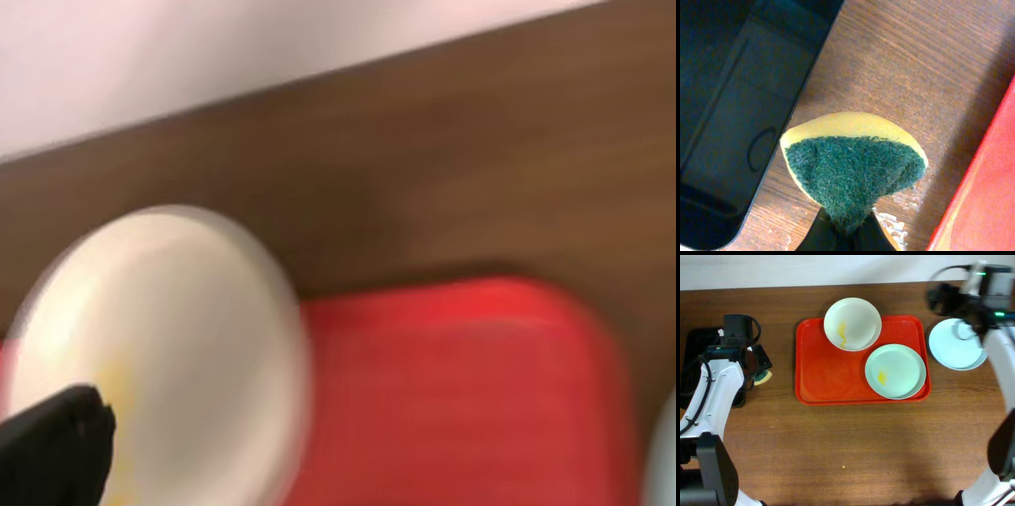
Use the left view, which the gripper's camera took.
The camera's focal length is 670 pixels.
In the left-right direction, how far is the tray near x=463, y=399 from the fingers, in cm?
1.6 centimetres right, roughly.
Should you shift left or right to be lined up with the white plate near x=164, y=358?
Pretty sure it's left.
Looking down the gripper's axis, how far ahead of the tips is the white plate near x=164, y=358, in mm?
It's 219 millimetres.
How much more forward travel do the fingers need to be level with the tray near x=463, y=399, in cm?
It's 16.4 centimetres.
